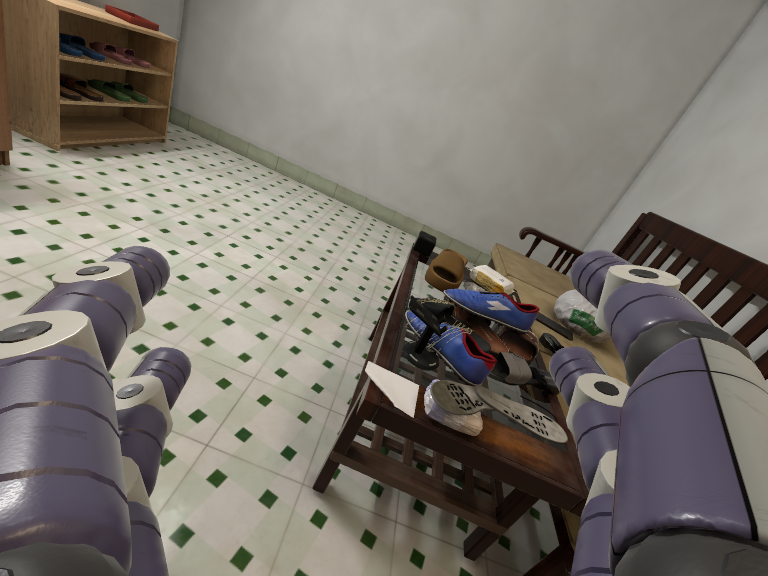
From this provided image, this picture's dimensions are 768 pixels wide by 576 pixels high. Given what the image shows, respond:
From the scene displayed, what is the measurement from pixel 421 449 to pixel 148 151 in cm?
230.7

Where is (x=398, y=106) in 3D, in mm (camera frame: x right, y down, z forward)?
(102, -1271, 2539)

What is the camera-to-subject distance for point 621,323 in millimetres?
130

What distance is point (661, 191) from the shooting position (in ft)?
7.075

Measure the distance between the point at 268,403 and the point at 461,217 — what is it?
2.156 metres

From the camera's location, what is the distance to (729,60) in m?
2.092

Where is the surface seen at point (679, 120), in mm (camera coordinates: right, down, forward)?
(1872, -1061, 2297)

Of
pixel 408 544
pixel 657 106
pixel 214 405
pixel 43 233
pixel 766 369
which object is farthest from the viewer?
pixel 657 106

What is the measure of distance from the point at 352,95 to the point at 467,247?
139.6cm

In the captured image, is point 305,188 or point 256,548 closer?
point 256,548

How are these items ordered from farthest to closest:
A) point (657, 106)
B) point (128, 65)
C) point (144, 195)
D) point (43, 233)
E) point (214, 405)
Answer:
point (657, 106), point (128, 65), point (144, 195), point (43, 233), point (214, 405)

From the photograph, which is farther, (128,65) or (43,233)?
(128,65)

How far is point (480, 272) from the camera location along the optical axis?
1291mm

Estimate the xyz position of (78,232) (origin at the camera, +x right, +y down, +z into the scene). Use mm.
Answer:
(-1122, -204, 1331)

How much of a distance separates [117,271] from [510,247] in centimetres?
289.9

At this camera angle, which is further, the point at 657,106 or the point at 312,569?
the point at 657,106

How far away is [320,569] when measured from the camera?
0.754 meters

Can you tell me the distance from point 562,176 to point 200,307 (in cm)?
244.2

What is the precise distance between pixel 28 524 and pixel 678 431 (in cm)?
10.8

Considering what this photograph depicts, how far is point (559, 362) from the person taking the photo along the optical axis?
8.12 inches

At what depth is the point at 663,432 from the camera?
71 millimetres

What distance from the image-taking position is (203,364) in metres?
1.065

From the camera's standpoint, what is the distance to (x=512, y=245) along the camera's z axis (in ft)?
9.205
